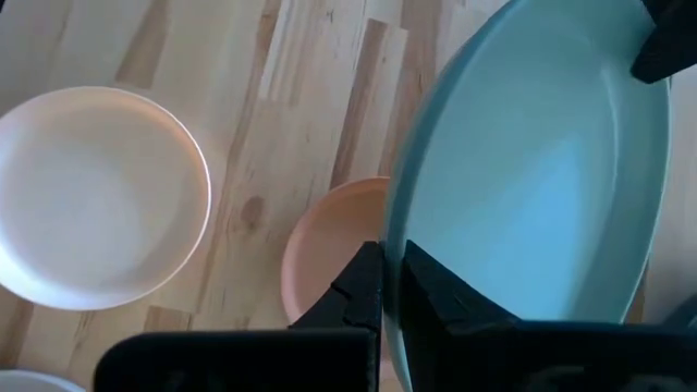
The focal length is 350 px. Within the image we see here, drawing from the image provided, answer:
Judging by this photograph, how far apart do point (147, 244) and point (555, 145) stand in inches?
12.76

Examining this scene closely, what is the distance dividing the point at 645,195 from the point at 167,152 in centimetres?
35.6

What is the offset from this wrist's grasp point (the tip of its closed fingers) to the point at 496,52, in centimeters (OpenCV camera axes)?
(3.7, -6.7, 1.0)

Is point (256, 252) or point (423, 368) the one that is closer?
point (423, 368)

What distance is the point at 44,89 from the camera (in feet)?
1.017

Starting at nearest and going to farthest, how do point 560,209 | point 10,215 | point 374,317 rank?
1. point 374,317
2. point 560,209
3. point 10,215

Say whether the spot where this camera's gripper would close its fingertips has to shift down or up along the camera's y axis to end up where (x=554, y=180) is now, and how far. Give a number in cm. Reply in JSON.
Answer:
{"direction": "up", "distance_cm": 2.6}

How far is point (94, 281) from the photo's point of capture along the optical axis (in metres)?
0.304

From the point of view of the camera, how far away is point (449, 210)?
0.124 metres

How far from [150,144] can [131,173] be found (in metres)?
0.031

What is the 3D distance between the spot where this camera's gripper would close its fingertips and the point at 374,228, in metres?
0.243

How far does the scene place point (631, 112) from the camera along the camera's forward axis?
0.550 ft

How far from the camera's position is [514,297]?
0.516 feet

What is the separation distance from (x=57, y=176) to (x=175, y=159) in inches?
3.88

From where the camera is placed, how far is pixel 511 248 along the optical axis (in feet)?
0.488

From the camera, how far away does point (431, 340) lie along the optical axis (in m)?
0.068

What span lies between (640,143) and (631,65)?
0.042 m

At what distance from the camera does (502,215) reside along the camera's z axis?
143mm

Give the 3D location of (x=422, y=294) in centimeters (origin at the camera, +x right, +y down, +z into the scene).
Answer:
(1.4, 2.0, 7.3)

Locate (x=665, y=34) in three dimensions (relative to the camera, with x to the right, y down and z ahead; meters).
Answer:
(0.125, -0.065, 0.141)

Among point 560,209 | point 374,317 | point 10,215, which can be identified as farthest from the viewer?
point 10,215

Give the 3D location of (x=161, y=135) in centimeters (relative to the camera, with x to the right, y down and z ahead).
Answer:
(-17.8, -5.6, 32.3)

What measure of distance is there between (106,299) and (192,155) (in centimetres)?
14.2

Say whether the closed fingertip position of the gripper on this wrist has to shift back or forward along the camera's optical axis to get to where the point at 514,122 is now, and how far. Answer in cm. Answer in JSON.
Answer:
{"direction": "forward", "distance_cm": 2.7}

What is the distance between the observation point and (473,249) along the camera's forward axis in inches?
5.33

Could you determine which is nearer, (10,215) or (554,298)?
(554,298)

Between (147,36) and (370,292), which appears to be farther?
(147,36)
